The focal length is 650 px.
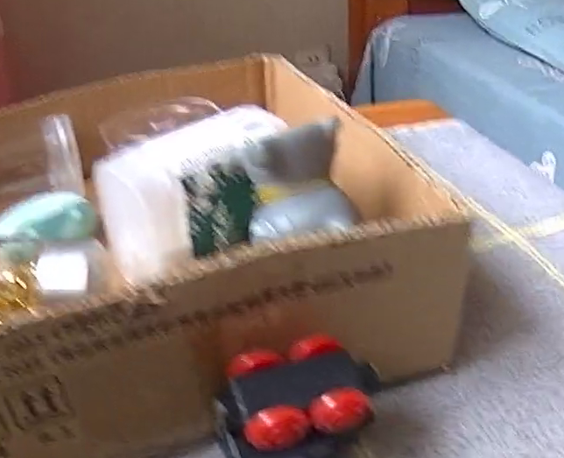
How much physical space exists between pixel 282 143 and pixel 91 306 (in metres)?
0.097

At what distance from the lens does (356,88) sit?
1345 millimetres

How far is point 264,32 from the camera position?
141.1cm

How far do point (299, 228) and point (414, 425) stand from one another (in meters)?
0.089

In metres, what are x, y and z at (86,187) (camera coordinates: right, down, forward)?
(-0.122, -0.029, 0.400)

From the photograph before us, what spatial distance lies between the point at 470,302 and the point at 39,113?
11.01 inches

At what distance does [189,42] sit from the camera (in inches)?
53.63

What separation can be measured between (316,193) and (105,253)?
0.096 meters

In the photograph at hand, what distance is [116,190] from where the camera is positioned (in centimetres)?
26.9

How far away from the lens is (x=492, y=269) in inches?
13.18

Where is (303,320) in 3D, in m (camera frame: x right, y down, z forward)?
(0.007, 0.031, 0.223)

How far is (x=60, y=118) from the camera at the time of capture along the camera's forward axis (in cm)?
37.6

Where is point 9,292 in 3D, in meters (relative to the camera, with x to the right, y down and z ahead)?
(-0.110, 0.022, 0.249)

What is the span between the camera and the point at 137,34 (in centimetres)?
131.0

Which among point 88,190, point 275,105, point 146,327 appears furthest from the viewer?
point 275,105

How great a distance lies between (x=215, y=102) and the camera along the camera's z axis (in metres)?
0.432

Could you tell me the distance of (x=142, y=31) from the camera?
4.295 ft

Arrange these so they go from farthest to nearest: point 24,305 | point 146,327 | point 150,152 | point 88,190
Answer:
point 88,190
point 150,152
point 24,305
point 146,327

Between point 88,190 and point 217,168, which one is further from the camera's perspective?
point 88,190

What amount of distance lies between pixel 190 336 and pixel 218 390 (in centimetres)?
2.8

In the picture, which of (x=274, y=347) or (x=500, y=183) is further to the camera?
(x=500, y=183)

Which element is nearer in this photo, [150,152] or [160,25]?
[150,152]

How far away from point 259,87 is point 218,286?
0.260 meters
